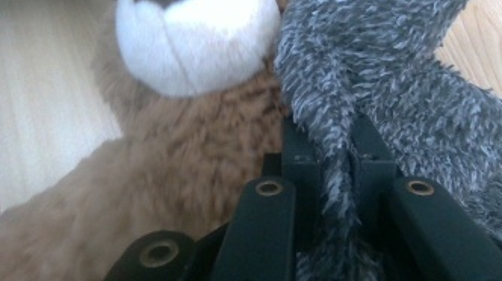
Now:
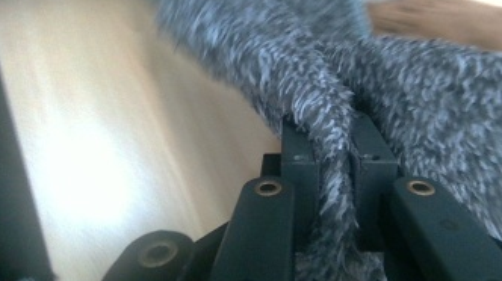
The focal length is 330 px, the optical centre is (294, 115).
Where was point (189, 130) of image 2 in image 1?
hidden
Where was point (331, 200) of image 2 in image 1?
moved
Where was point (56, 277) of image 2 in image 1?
out of view
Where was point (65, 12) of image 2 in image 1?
[47, 47]
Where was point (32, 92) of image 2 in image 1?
[10, 138]
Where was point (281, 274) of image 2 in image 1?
on the gripper
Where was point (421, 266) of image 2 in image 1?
on the gripper
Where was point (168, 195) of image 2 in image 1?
hidden
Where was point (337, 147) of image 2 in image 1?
moved
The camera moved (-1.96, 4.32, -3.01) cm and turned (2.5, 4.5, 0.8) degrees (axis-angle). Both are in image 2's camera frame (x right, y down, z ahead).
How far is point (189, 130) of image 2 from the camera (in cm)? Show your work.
Same point in image 1: hidden, so can't triangulate
Estimated depth ≈ 22.1 cm
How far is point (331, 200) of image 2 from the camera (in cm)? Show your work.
Same point in image 1: it moved, so can't triangulate
Estimated depth ≈ 8.2 cm
